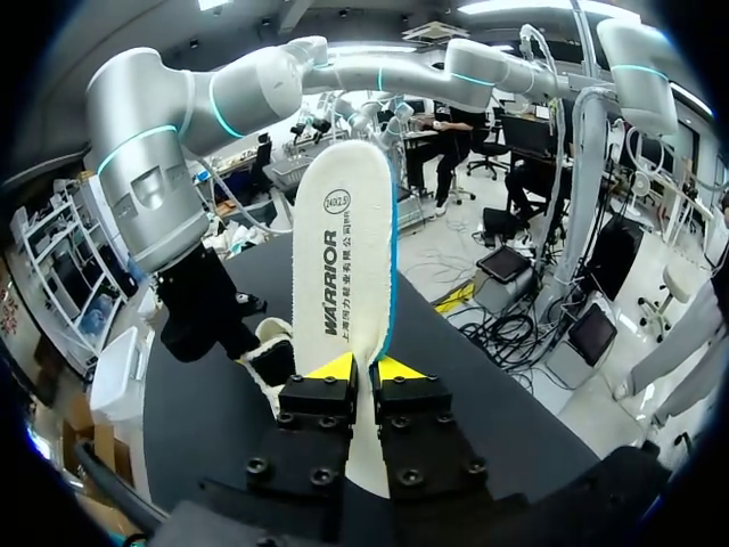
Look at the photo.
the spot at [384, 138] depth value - 69.8 inches.
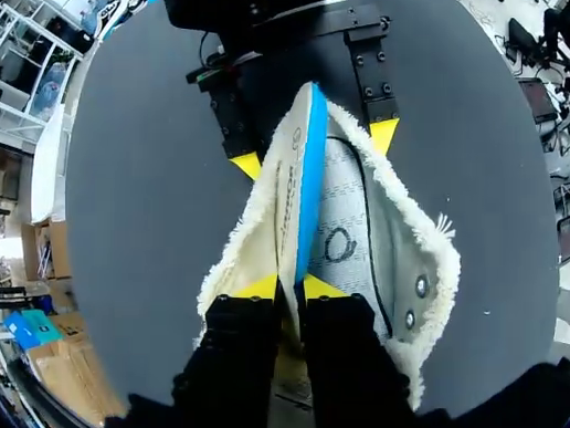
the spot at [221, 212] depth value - 7.8 inches.
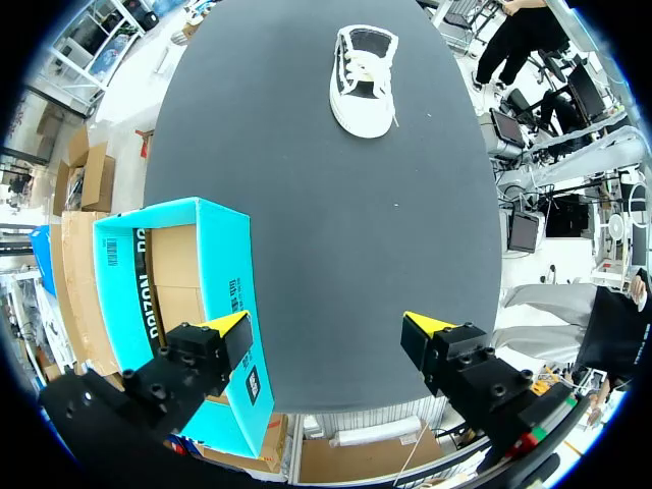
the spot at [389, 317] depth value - 12.5 inches.
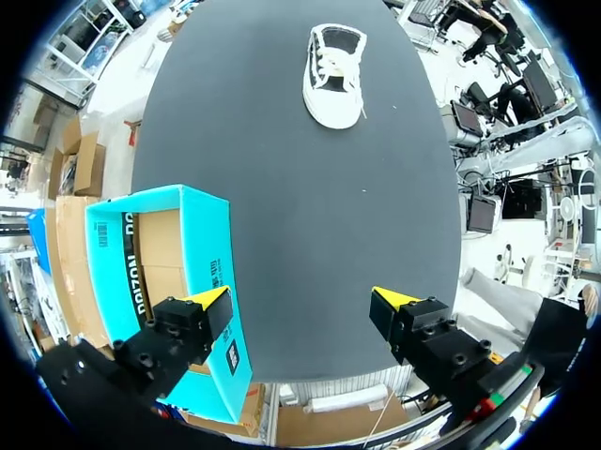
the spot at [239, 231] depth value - 12.3 inches.
